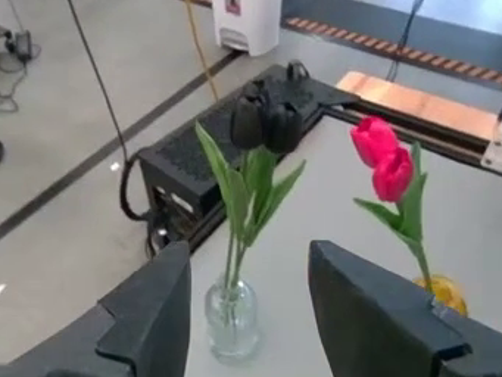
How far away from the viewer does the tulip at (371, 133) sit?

That's 38.7cm.

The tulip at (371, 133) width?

It measures about 3.1cm.

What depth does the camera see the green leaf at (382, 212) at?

Roughly 41.8cm from the viewpoint.

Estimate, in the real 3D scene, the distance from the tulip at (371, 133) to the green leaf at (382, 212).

Roughly 7.5cm in a straight line.

